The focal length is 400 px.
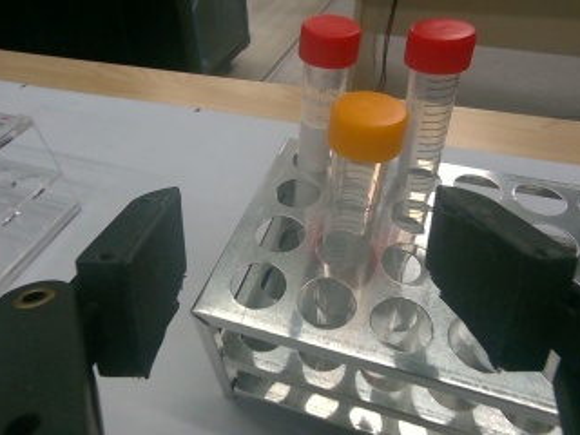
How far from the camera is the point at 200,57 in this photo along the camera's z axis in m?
1.54

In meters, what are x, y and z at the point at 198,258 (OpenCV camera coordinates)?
(-0.055, 0.024, 0.235)

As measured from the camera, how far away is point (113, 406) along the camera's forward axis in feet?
0.57

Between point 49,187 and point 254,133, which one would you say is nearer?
point 49,187

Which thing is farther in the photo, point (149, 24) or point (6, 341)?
point (149, 24)

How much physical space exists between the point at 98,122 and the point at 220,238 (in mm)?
187

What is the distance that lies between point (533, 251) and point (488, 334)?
2.1 centimetres

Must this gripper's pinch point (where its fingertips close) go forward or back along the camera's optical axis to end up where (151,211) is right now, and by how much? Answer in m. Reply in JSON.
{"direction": "back", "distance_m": 0.025}

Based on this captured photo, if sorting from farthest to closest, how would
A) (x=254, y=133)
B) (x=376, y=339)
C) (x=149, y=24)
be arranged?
(x=149, y=24), (x=254, y=133), (x=376, y=339)

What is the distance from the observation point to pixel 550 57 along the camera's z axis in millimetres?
2020

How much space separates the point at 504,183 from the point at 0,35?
5.011ft

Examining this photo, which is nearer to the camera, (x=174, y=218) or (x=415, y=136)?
(x=174, y=218)

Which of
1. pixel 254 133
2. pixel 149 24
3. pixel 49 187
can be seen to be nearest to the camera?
pixel 49 187

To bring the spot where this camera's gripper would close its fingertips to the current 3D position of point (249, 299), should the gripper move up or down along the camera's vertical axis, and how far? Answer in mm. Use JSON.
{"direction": "down", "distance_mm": 21}

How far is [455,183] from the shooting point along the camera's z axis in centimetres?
17.0

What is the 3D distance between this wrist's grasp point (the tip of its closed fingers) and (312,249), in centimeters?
3.0

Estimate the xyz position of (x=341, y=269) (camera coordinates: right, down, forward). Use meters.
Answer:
(0.018, 0.018, 0.135)

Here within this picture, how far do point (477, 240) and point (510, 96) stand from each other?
196.6 cm

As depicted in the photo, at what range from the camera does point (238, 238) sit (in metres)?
0.15

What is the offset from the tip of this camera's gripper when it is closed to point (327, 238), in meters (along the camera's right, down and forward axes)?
(0.007, 0.001, 0.022)

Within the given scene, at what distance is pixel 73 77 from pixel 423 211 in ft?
1.50

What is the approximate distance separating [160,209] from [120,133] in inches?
10.91

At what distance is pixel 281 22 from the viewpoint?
7.870ft

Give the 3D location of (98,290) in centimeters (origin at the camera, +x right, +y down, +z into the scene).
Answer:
(-3.5, 1.3, 7.1)

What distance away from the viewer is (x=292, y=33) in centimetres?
227.8

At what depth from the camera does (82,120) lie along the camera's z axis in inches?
13.61

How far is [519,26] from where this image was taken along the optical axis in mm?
1226
